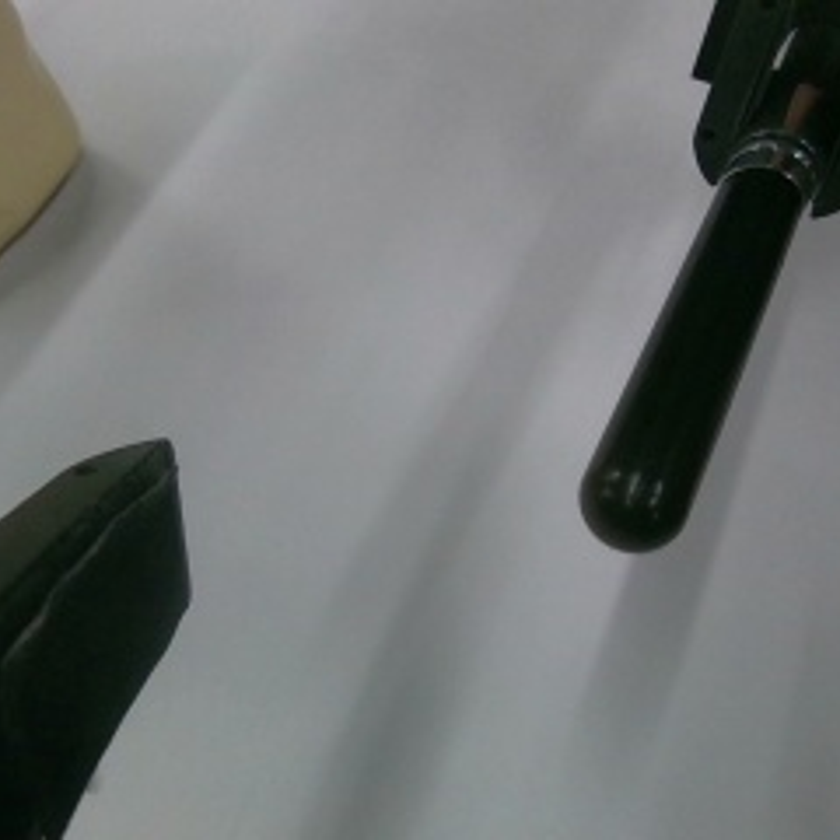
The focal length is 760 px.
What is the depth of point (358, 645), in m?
0.169
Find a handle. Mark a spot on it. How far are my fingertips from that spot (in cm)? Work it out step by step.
Where the fingertips would meet: pixel (514, 470), depth ≈ 11.4 cm
Handle: pixel (645, 467), depth ≈ 11.3 cm
Forward = object depth - fingertip depth = 11.3 - 11.4 = -0.1 cm
Right of the fingertips ≈ 2.0 cm
Down from the fingertips ≈ 0.0 cm
Distance = sqrt(forward^2 + right^2 + down^2) = sqrt((-0.1)^2 + 2.0^2 + 0.0^2) = 2.0 cm
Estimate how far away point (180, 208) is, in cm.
22.4
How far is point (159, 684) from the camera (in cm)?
16.6
